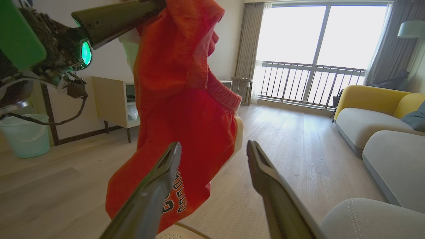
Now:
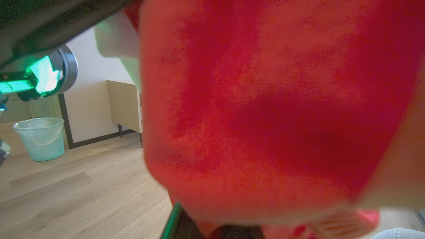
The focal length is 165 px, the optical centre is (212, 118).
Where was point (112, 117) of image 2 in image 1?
[98, 113]
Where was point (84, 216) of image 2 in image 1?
[76, 207]
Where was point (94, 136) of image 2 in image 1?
[80, 133]
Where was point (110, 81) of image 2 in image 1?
[95, 77]
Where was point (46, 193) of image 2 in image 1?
[35, 188]
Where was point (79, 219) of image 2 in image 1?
[71, 209]
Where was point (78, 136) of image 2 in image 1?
[63, 133]
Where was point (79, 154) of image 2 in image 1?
[65, 151]
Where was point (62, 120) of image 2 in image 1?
[47, 116]
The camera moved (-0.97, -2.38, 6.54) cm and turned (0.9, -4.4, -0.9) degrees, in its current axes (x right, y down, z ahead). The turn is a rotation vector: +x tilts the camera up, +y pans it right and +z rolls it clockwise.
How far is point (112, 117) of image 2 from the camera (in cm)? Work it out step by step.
Same point in image 1: (98, 113)
Lens distortion: small
With the camera's turn undone = (98, 113) rotated by (-0.9, 4.4, 0.9) degrees = (116, 114)
Disparity in x = 116 − 112 = 4 px, too small to triangulate
Depth by eye ≈ 140.7 cm
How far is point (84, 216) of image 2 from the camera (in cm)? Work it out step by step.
Same point in image 1: (76, 207)
Lens distortion: too large to triangulate
Depth by eye ≈ 69.9 cm
